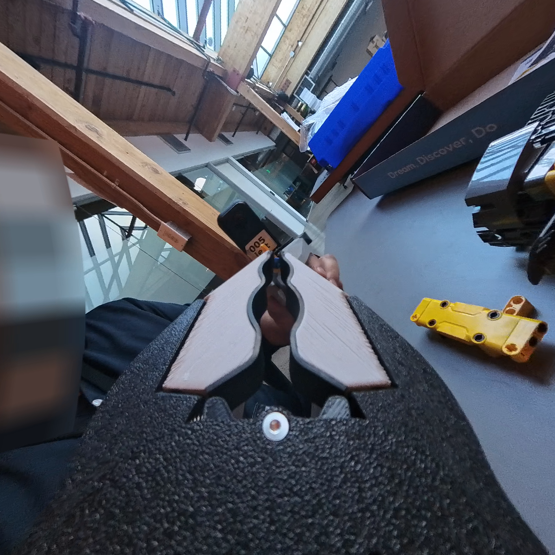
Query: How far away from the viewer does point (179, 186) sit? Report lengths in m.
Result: Approximately 1.013 metres
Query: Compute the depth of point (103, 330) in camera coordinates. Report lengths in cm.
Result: Approximately 37.6 centimetres
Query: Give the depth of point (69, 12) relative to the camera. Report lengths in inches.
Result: Approximately 87.8 inches
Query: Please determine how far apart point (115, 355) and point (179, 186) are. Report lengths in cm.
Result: Approximately 85.8 centimetres
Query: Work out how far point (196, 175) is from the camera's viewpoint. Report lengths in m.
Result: Approximately 4.262 metres
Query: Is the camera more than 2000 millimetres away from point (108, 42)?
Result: Yes
